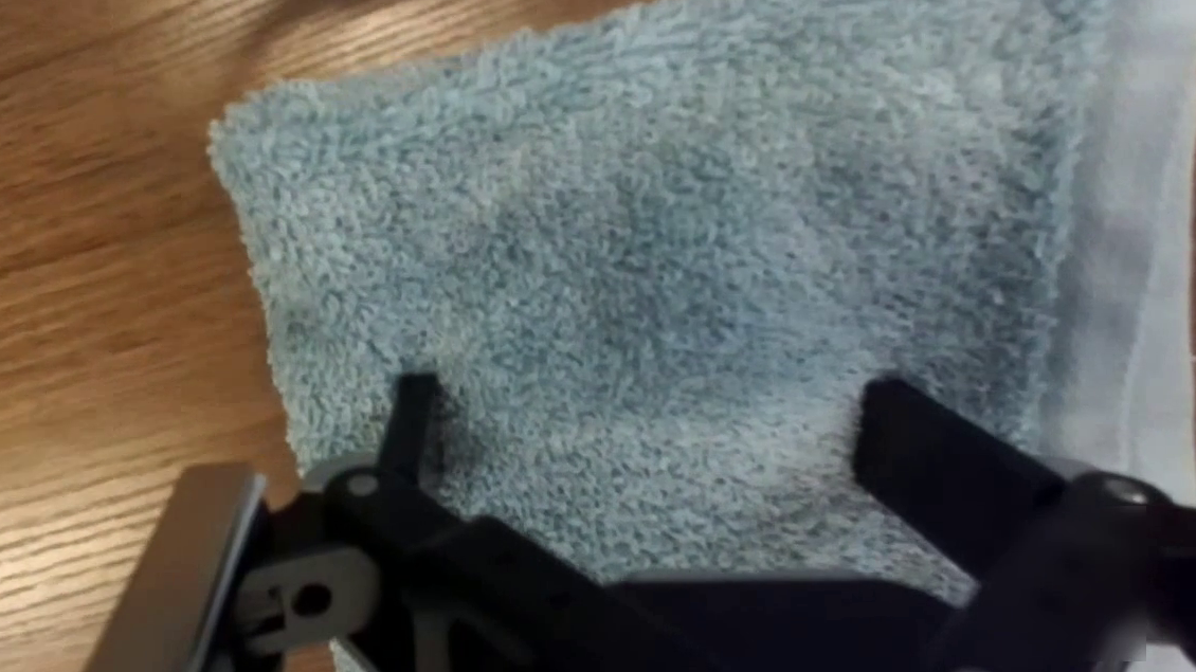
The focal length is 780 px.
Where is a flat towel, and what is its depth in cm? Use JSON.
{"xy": [647, 267], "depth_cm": 15.3}
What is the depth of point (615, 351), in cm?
15.9
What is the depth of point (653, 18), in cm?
14.4
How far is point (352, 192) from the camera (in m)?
0.15
